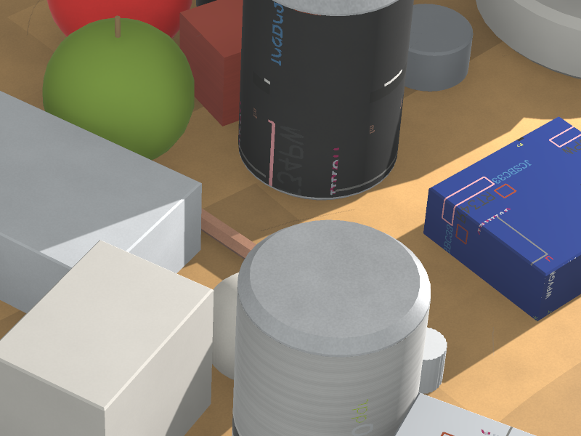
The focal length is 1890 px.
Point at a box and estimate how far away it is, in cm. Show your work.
Position in the image: (518, 218)
Edge pixels: (487, 156), (568, 302)
Apparent size = √((568 − 487)² + (302 − 156)²) = 167 px
Actual size ≈ 7.6 cm
Distance from the camera = focal length × actual size / apparent size = 1890 × 7.6 / 167 = 86.0 cm
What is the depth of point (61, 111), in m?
0.835
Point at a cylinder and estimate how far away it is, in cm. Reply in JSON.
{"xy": [437, 48], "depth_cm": 90.8}
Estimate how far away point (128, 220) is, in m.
0.782
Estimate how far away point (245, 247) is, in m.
0.821
